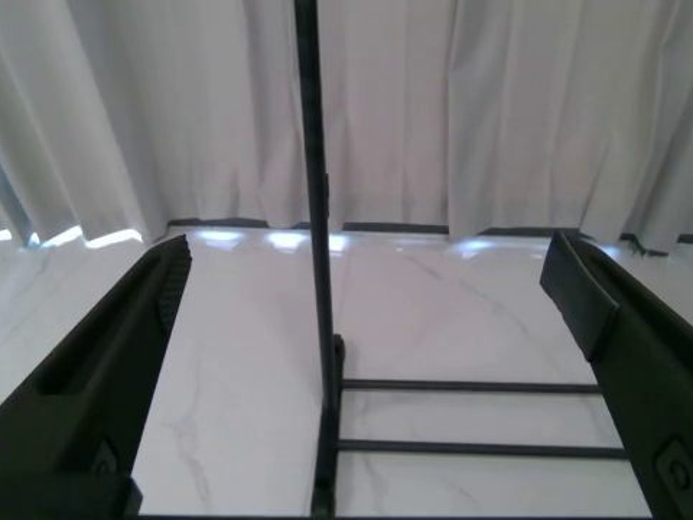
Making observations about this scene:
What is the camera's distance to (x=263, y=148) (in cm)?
134.4

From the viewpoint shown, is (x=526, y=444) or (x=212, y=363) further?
(x=212, y=363)

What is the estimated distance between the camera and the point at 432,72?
1228 millimetres

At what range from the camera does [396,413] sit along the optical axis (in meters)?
0.92

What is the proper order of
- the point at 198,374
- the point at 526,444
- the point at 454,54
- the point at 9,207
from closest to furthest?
the point at 526,444 → the point at 198,374 → the point at 454,54 → the point at 9,207

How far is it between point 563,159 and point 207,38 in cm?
101.6

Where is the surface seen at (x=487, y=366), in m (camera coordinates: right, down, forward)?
(0.305, 0.231, 1.025)

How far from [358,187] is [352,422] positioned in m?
0.74

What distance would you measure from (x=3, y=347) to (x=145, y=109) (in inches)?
28.02

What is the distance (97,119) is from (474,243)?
1.10 m

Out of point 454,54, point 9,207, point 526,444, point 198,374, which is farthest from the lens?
point 9,207

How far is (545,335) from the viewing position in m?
1.10

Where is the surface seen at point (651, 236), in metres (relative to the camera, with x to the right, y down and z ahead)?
(0.837, -0.065, 1.308)

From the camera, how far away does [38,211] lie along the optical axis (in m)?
1.37

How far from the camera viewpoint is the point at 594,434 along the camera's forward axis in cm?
88.3

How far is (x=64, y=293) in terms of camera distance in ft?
4.06

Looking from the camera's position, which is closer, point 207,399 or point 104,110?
point 207,399

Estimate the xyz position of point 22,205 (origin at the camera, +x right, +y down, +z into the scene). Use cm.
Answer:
(-98.1, -16.4, 138.0)

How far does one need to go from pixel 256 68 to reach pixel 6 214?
866 millimetres

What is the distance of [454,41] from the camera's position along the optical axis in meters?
1.16

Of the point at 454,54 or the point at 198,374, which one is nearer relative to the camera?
the point at 198,374

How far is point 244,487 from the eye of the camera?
801 millimetres

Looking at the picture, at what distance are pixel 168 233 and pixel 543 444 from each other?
3.763 ft
